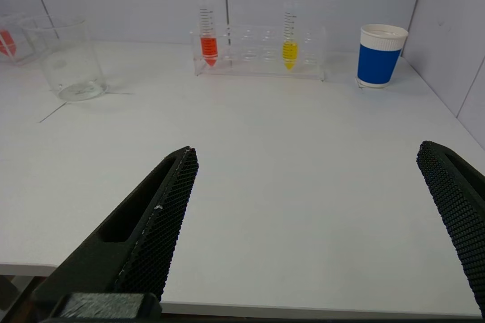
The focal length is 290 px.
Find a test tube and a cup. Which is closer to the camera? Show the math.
Test tube: pixel (205, 30), depth: about 53.6 cm
Cup: pixel (383, 37), depth: about 45.5 cm
Depths: 45.5 < 53.6
Closer to the camera: cup
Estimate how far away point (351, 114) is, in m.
0.439
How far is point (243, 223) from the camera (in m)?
0.268
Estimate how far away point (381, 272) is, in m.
0.234
